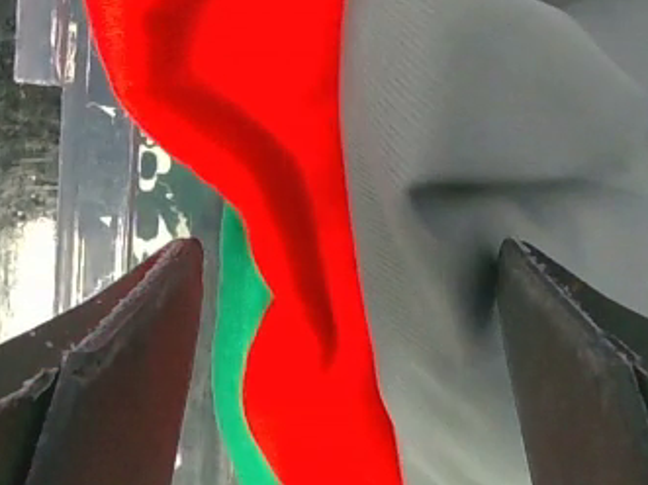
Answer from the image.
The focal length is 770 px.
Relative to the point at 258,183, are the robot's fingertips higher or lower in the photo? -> lower
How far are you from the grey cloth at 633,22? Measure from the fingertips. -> 0.084 meters
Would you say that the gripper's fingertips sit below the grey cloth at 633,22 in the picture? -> yes
